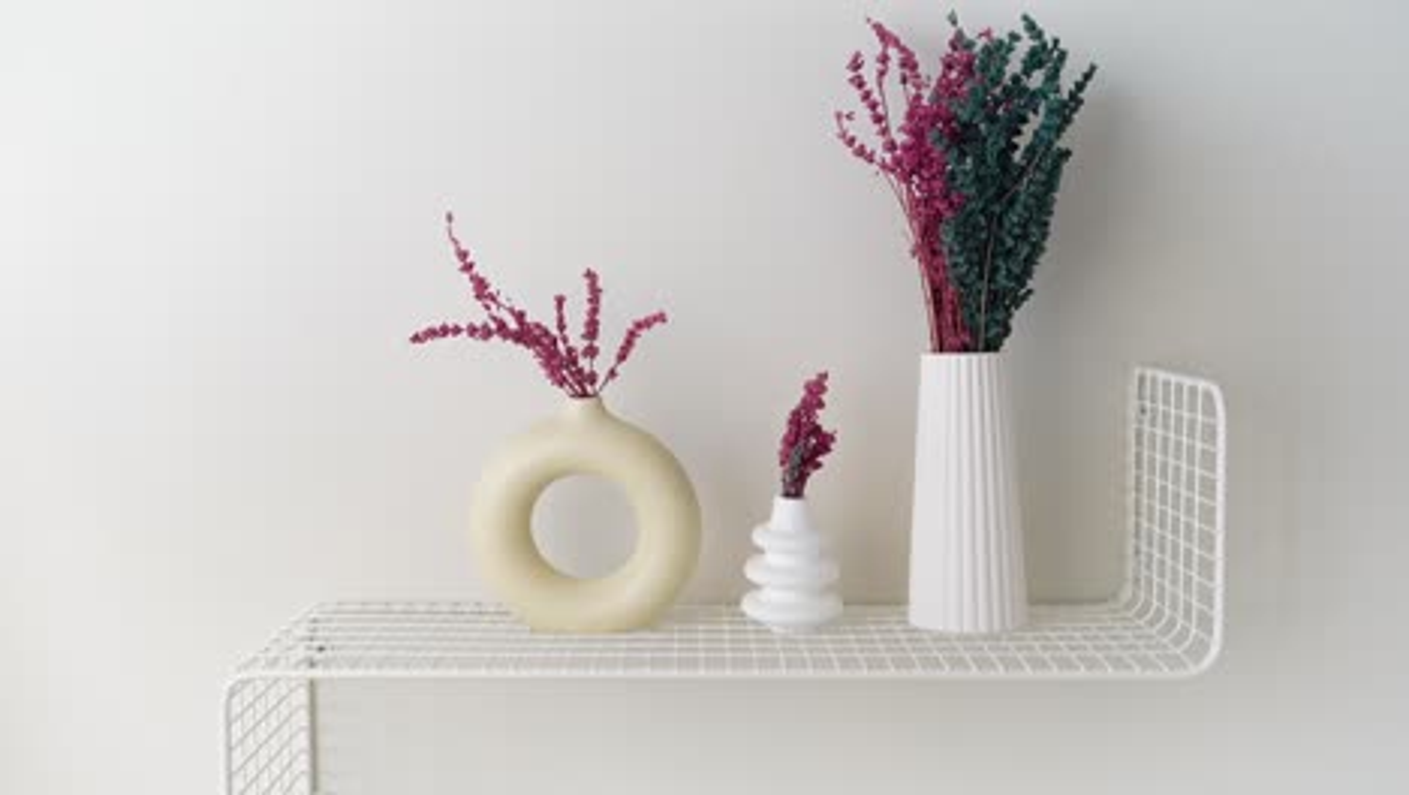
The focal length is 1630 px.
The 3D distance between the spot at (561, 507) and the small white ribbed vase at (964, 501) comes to 321 millimeters.
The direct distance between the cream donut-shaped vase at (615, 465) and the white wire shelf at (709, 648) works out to 152 millimeters.
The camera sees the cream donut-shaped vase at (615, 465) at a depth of 1186 millimeters.
